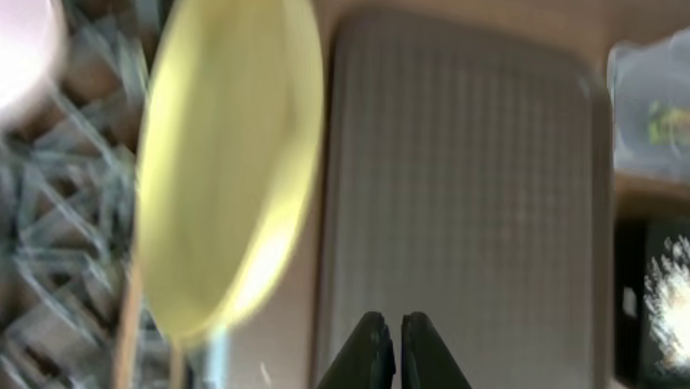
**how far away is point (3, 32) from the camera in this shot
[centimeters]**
The camera is separated from point (3, 32) by 20.5 cm.

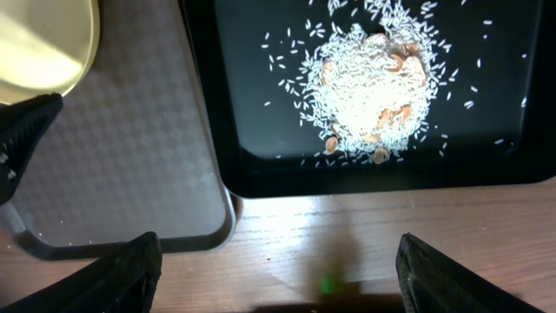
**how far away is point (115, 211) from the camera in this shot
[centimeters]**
The camera is separated from point (115, 211) by 33.0 cm.

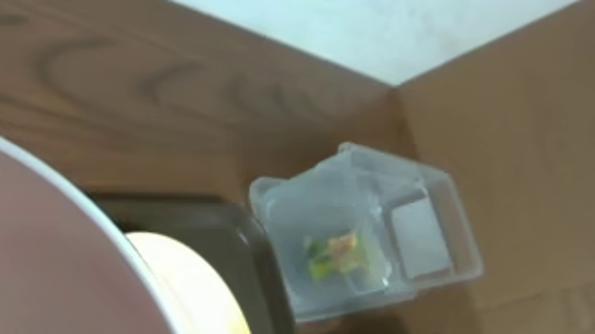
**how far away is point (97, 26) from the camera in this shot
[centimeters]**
The camera is separated from point (97, 26) by 46.8 cm.

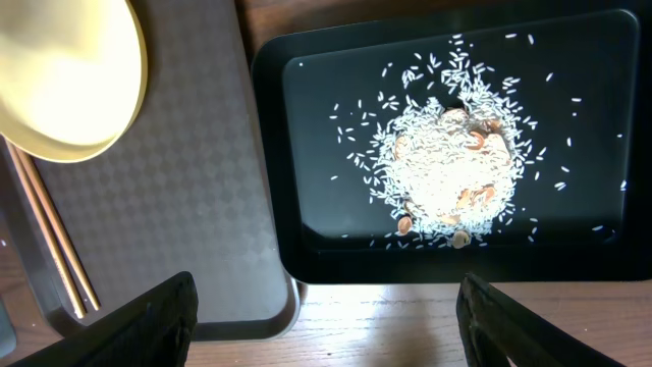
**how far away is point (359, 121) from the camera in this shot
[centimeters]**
The camera is separated from point (359, 121) by 26.4 cm.

